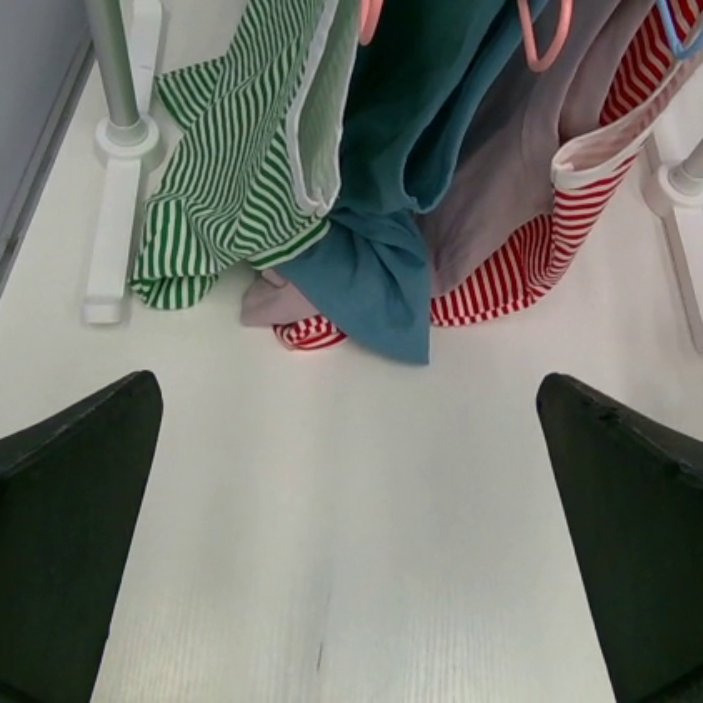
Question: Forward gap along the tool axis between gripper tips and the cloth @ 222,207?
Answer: Approx. 29.5 cm

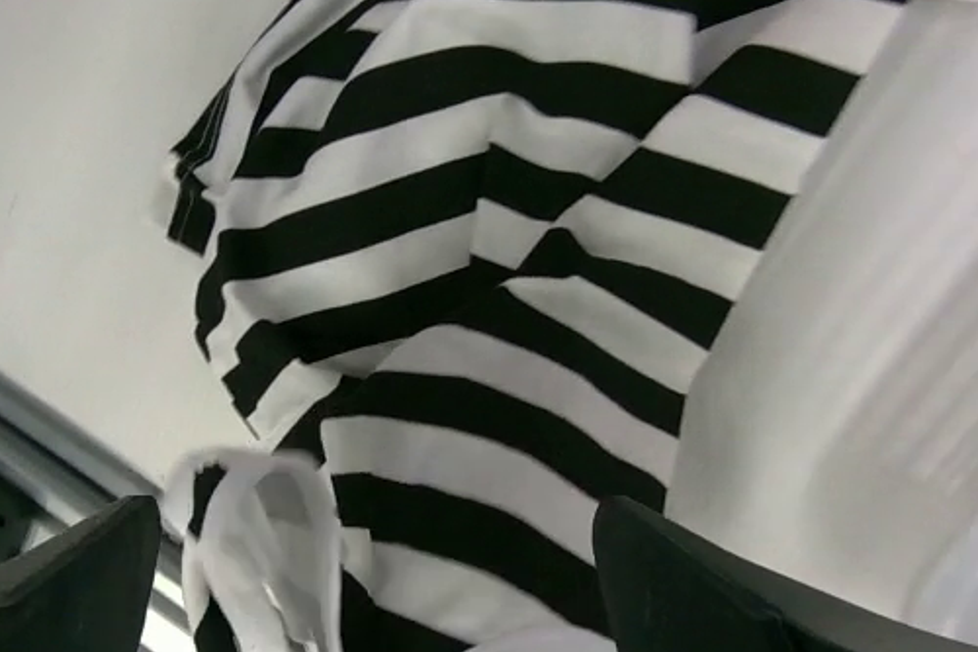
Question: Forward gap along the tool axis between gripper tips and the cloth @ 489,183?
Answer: Approx. 16.3 cm

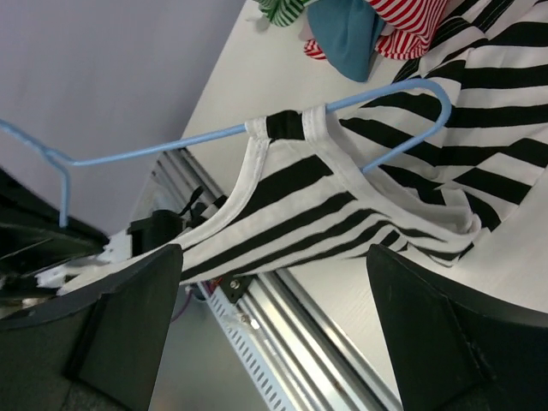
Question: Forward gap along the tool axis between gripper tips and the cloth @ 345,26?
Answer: Approx. 34.8 cm

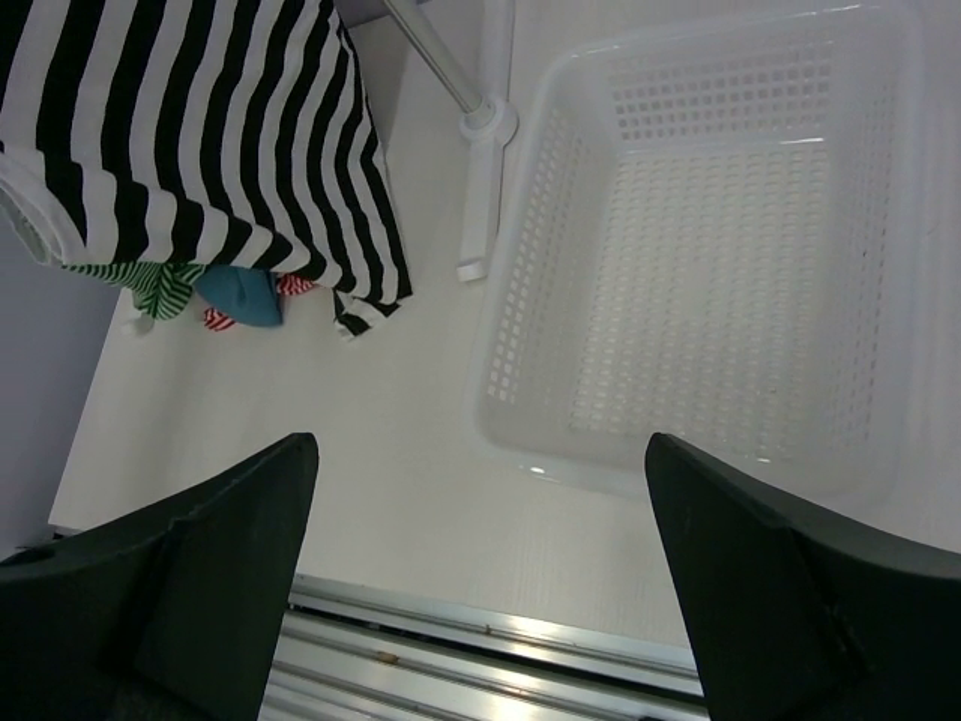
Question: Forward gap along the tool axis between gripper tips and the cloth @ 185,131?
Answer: Approx. 32.2 cm

